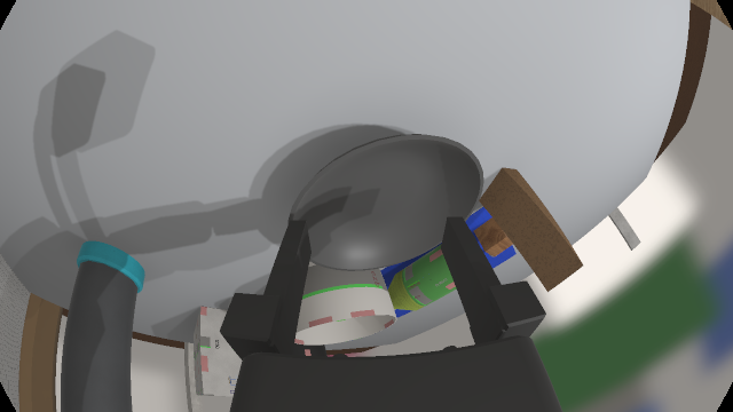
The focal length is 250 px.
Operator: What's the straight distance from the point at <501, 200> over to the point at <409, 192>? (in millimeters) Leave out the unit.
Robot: 100
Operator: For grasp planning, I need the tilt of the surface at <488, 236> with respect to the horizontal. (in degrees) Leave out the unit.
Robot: 90
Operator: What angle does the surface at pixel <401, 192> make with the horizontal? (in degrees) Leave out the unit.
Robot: 0
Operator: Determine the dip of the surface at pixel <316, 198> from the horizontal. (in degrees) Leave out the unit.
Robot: 38
